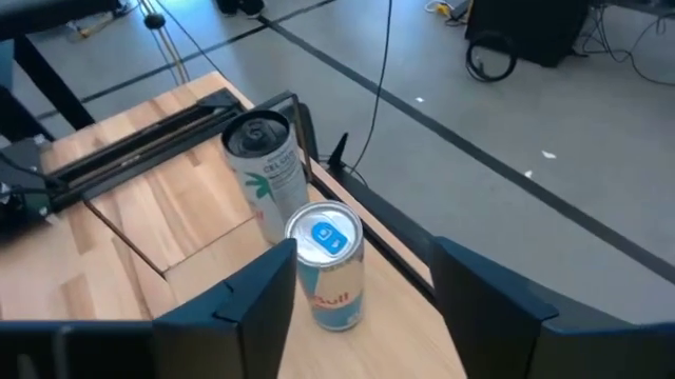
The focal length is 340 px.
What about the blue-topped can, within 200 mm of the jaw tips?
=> Yes
